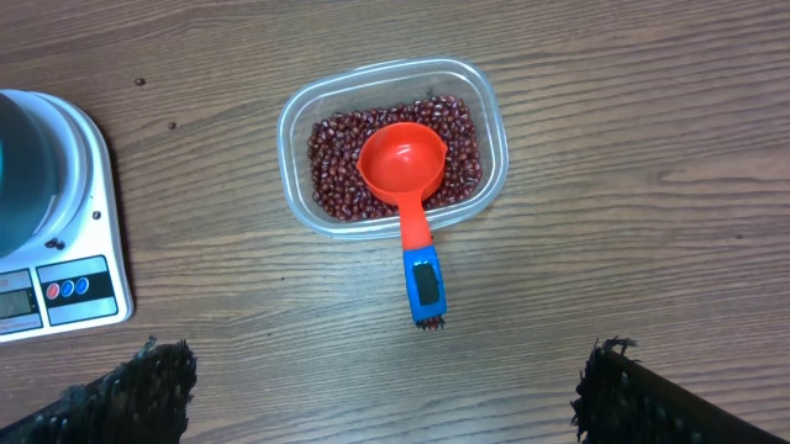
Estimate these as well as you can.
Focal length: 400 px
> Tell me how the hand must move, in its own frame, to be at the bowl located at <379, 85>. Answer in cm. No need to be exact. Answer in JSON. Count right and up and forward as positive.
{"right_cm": -1, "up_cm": 4, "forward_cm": 24}
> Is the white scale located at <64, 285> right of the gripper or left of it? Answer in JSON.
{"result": "left"}
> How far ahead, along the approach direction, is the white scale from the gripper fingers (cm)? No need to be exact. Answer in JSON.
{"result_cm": 23}
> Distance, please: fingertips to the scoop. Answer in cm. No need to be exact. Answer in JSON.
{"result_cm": 24}
